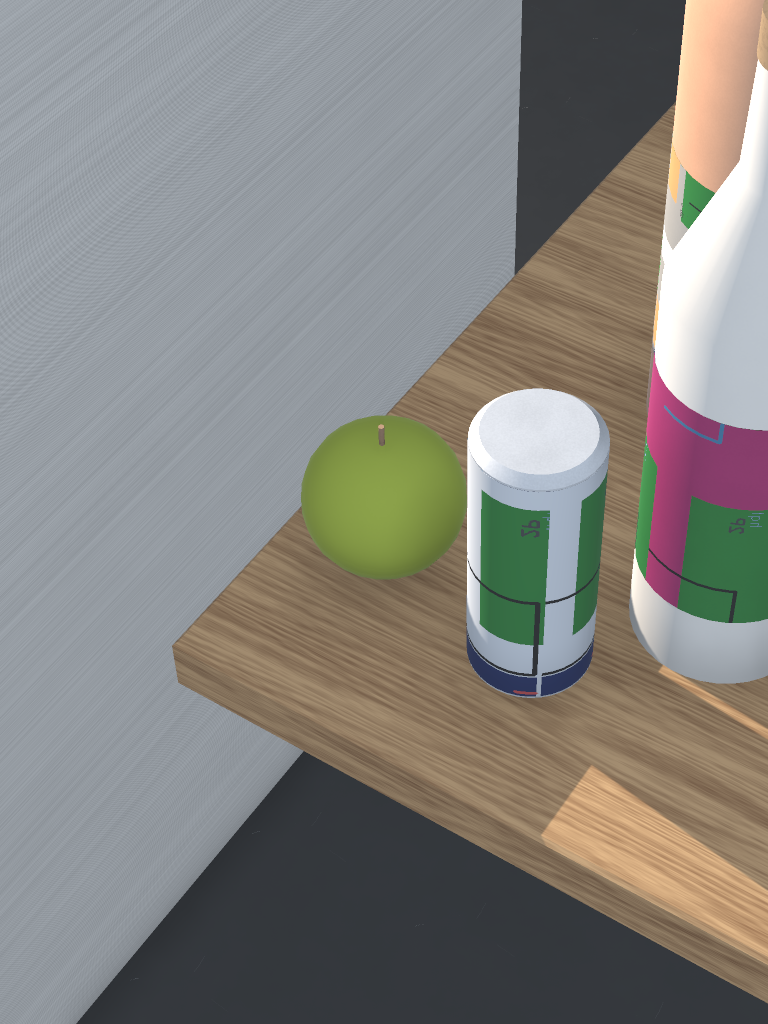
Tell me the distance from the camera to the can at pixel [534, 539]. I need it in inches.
29.4 inches

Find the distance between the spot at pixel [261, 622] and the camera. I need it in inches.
33.7 inches

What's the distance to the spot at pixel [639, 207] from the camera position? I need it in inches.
40.8 inches

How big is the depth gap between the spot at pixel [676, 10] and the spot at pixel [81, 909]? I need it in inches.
39.5 inches

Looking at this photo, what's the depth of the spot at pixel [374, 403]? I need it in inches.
63.3 inches

